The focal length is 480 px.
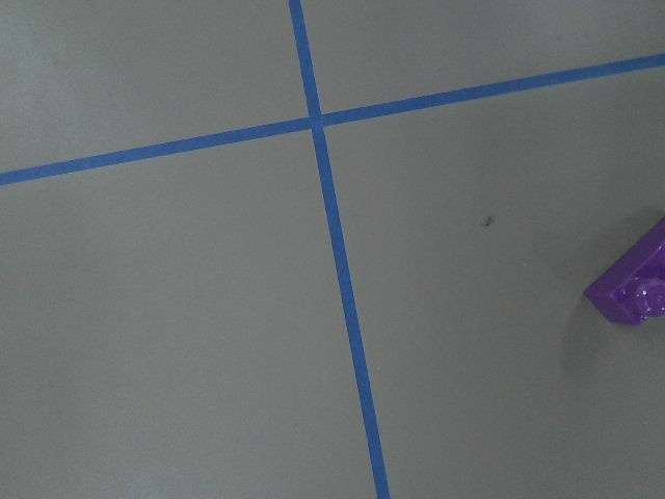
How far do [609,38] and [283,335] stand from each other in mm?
357

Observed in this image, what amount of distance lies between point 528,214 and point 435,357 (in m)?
0.14

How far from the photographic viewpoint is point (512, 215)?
0.39 m

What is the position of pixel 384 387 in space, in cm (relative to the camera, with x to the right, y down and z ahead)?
(4.1, 10.7, 38.1)

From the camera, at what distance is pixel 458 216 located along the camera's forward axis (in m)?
0.39

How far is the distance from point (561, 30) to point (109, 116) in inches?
14.77

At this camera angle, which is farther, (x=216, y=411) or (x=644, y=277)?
(x=216, y=411)

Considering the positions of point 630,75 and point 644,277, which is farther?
point 630,75

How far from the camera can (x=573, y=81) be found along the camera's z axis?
0.39 m

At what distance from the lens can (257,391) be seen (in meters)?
0.38

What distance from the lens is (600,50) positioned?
0.39 m

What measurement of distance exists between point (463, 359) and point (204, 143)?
10.63 inches

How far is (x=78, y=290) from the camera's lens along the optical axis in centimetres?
38.7

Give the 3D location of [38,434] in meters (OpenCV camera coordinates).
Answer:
(-0.234, 0.146, 0.383)

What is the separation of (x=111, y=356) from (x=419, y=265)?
25.6cm

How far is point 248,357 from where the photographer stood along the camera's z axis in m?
0.38

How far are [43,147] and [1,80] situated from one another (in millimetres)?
67

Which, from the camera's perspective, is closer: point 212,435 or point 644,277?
point 644,277

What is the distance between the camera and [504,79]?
0.39 meters

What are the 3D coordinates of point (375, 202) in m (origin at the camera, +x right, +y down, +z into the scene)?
(0.035, -0.040, 0.387)

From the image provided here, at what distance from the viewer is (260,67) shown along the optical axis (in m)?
0.39
